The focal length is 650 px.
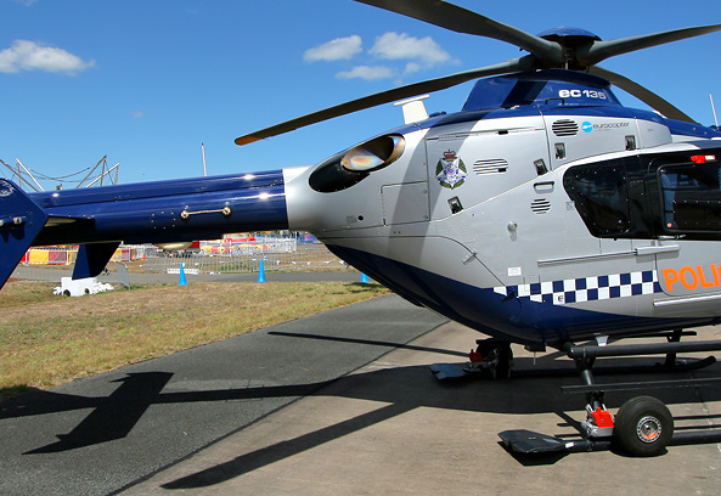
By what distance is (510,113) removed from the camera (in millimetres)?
6519

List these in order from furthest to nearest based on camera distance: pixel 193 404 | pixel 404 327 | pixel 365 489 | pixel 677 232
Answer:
pixel 404 327 → pixel 193 404 → pixel 677 232 → pixel 365 489

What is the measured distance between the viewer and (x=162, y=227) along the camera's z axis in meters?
6.77

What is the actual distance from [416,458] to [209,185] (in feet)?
11.4

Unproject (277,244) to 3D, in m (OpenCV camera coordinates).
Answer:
(-7.28, -0.32, 57.05)

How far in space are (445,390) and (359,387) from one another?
3.56 ft

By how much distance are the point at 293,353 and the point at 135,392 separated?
2.94m

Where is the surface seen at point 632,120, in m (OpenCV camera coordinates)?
(2.72, -1.28, 6.56)

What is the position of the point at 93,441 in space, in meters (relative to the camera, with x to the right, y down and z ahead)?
(-2.56, 1.85, 6.26)

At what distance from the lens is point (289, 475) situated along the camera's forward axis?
5371mm

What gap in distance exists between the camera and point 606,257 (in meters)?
6.29

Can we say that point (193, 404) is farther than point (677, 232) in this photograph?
Yes

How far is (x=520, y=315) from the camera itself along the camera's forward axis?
6.36 meters

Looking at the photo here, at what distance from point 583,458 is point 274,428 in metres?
2.93

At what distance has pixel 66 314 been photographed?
15.8 metres

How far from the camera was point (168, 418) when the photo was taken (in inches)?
274

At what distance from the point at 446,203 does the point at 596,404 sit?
227cm

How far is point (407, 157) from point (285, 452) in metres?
3.06

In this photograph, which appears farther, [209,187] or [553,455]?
[209,187]

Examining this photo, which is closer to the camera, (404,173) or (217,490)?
(217,490)

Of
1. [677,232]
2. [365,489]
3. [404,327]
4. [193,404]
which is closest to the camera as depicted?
[365,489]

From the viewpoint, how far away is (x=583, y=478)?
5.27 metres

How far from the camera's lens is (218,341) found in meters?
11.7
